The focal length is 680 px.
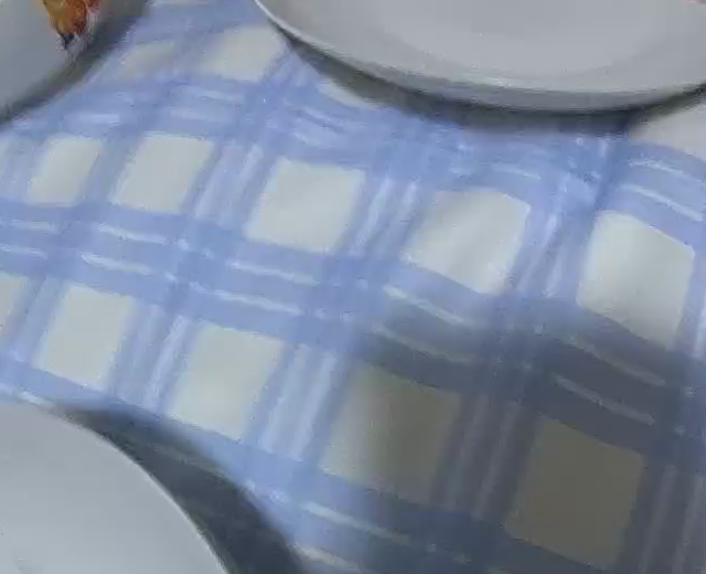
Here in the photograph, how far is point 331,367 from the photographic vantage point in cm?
17.0

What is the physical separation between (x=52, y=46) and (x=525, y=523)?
0.24 meters

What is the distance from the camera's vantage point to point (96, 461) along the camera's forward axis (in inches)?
5.11

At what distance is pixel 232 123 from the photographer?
0.705ft

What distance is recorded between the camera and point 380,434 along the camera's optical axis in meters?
0.16

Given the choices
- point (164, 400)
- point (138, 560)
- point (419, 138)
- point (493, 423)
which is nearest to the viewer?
point (138, 560)

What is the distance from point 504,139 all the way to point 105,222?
12.5 centimetres

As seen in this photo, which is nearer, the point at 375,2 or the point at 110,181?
the point at 110,181

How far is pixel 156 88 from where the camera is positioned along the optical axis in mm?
237

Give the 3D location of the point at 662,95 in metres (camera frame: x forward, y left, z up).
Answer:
(0.182, -0.091, 0.061)

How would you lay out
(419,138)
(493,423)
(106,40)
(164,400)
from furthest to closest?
(106,40) → (419,138) → (164,400) → (493,423)

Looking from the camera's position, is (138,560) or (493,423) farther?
(493,423)

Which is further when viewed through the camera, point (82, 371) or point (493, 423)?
point (82, 371)

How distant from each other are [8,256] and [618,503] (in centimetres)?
20.5

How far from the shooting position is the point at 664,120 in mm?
187

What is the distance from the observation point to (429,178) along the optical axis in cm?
19.4

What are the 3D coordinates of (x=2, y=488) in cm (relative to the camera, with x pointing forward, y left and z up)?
(13.8, 8.1, -4.4)

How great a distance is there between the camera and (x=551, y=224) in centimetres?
17.7

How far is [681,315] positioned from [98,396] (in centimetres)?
15.8

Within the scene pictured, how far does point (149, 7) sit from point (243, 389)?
0.20 m

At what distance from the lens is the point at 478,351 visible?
16.4cm

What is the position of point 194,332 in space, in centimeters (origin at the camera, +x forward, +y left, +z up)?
(18.4, 4.3, -1.2)

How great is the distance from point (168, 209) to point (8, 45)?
4.08 inches
